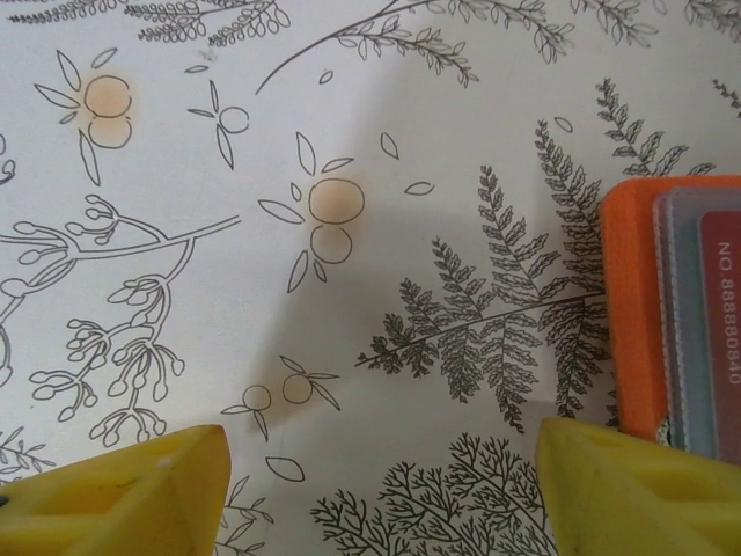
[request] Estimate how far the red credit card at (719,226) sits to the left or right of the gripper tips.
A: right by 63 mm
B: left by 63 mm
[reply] A
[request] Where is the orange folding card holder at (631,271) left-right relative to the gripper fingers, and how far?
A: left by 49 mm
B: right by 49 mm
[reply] B
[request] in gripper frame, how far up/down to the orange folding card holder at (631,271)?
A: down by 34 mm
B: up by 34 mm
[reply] B
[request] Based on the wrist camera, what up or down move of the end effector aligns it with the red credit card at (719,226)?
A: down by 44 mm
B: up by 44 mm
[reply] B
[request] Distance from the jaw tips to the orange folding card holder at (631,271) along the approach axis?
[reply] 12 mm.
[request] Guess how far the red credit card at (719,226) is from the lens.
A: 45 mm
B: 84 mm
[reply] B
